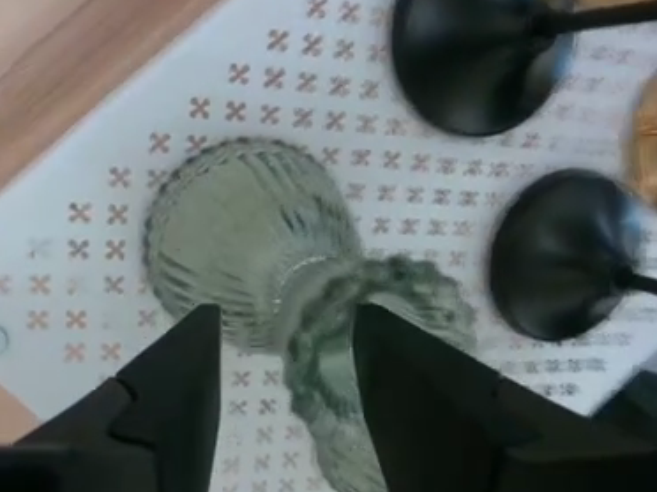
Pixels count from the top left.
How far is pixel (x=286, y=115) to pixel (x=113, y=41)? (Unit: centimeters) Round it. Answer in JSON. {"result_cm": 17}
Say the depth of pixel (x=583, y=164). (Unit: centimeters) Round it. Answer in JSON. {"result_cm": 25}
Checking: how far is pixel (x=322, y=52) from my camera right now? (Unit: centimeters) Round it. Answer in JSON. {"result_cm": 19}
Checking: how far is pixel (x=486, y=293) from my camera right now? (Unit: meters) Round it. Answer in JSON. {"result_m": 0.24}
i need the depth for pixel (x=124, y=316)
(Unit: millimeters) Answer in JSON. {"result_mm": 180}
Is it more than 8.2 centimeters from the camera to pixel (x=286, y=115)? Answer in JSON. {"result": true}
